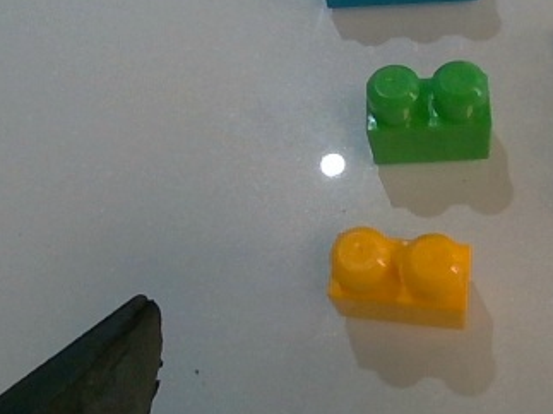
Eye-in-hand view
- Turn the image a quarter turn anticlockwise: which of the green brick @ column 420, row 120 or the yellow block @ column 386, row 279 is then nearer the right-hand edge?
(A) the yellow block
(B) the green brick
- (A) the yellow block
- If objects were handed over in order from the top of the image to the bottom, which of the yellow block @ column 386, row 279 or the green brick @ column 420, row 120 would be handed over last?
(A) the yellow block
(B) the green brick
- (A) the yellow block
